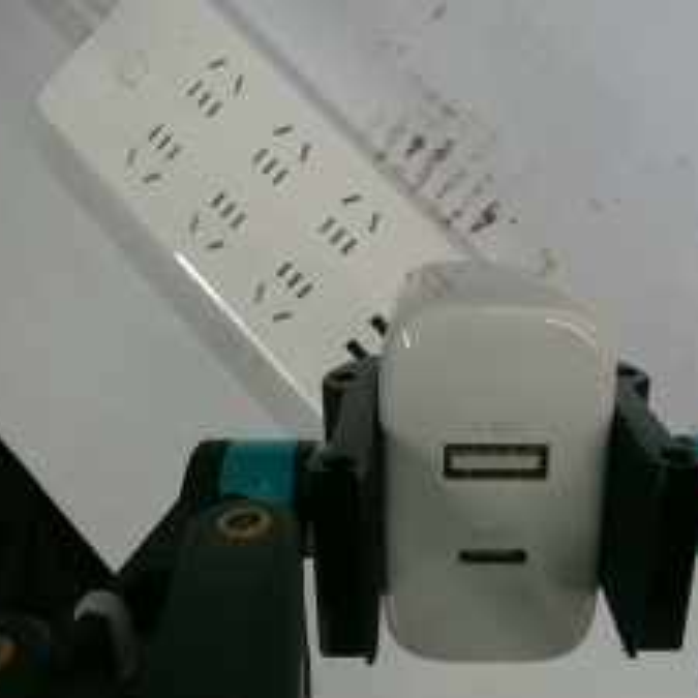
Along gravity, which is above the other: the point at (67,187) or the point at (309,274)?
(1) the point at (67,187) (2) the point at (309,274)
2
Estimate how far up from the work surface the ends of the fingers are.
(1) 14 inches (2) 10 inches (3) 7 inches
3
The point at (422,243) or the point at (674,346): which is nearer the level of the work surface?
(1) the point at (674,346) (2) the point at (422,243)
1
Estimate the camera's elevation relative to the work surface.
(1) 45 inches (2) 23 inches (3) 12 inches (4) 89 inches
3
